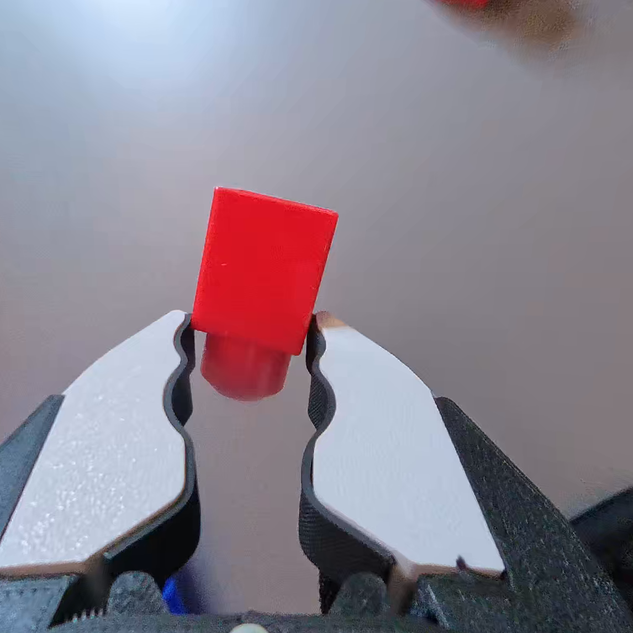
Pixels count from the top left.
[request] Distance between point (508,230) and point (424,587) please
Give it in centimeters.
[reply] Somewhere around 21.0 centimeters.
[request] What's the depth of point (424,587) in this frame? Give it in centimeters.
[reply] Maybe 6.1 centimeters.
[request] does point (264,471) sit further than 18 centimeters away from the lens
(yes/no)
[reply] yes
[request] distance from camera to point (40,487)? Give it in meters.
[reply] About 0.065 meters.
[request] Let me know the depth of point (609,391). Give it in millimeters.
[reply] 237 millimeters.
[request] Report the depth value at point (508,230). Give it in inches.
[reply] It's roughly 9.5 inches from the lens.
